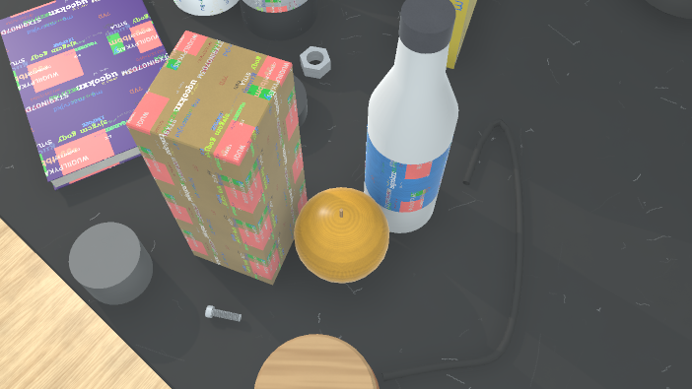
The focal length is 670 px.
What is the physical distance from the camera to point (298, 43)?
650mm

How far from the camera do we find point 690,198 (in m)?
0.574

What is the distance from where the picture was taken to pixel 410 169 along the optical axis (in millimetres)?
463

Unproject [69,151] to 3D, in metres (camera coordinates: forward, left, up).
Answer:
(0.576, 0.240, 0.038)

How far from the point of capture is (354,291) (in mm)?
536

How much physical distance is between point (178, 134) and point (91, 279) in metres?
0.189

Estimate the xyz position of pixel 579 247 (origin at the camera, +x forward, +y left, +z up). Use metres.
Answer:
(0.554, -0.189, -0.043)

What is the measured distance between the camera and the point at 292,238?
0.549 meters

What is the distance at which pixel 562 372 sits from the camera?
50.9 cm

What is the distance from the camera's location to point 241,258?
50.9 cm

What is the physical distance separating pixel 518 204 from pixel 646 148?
0.133 metres

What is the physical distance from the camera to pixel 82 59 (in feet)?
2.040

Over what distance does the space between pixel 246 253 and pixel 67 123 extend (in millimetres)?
226

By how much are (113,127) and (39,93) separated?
0.274ft

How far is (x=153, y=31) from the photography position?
0.637m

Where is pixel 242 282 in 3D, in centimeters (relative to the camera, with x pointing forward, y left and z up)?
(54.0, 8.3, -7.0)
